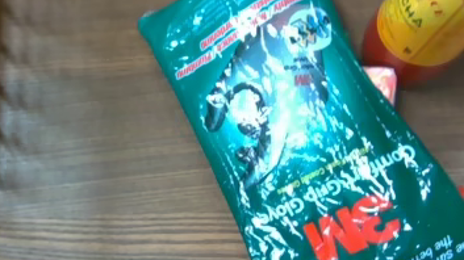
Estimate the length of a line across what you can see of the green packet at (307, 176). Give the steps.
Actual size: about 12.6 cm
Opposite edges: (237, 221), (399, 118)
Size in pixels = sqrt((399 - 237)^2 + (221 - 118)^2) = 192 px
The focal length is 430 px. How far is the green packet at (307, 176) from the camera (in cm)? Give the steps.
Distance = focal length * actual size / size in pixels = 430 * 12.6 / 192 = 28.2 cm
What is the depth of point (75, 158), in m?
0.351
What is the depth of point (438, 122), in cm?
31.6
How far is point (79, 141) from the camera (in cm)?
35.3
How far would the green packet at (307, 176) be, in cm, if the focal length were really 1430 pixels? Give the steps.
Distance = focal length * actual size / size in pixels = 1430 * 12.6 / 192 = 93.8 cm
